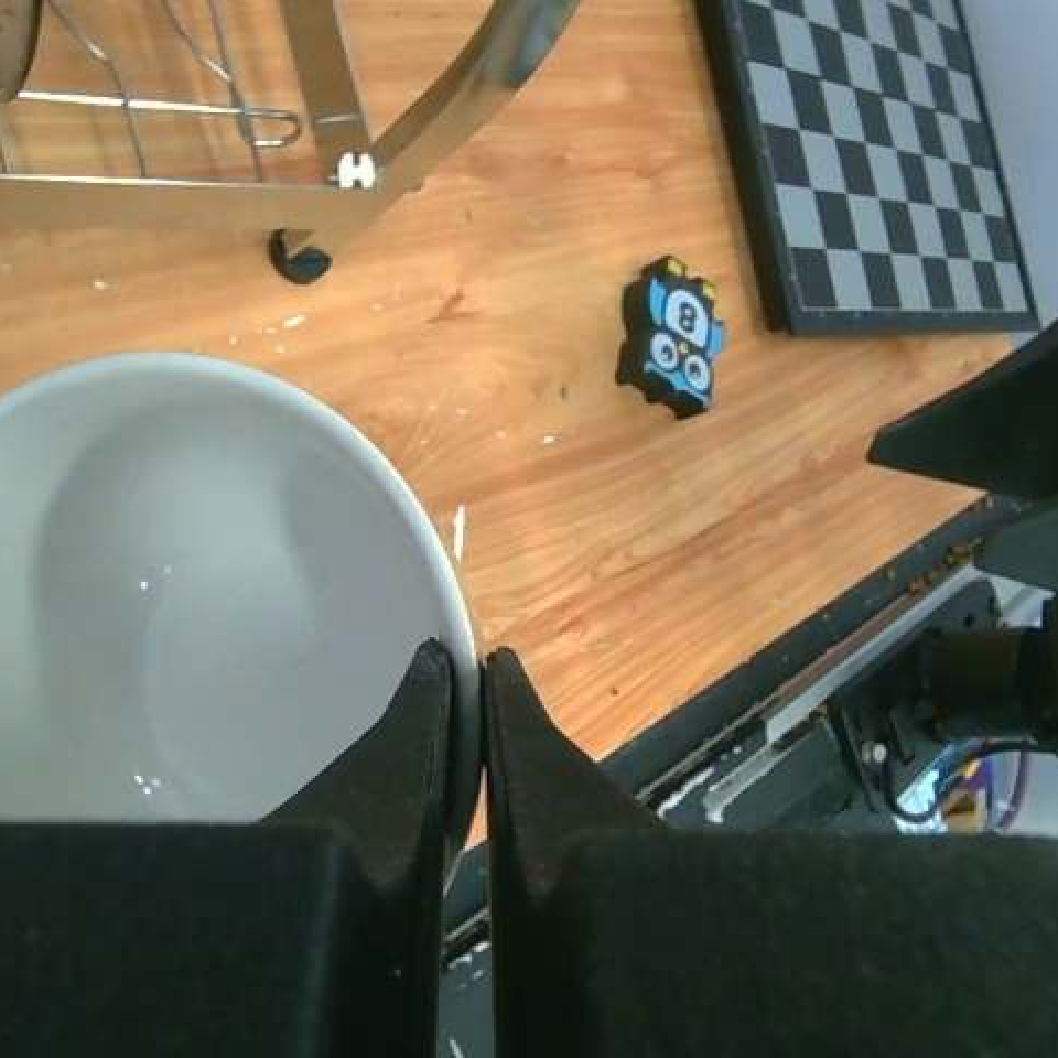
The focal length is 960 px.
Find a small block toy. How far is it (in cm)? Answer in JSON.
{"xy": [673, 336], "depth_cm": 45.3}
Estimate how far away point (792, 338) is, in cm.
54.3
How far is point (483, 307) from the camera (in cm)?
41.1
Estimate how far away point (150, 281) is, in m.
0.324
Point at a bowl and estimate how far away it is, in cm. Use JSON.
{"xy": [155, 596], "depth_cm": 18.8}
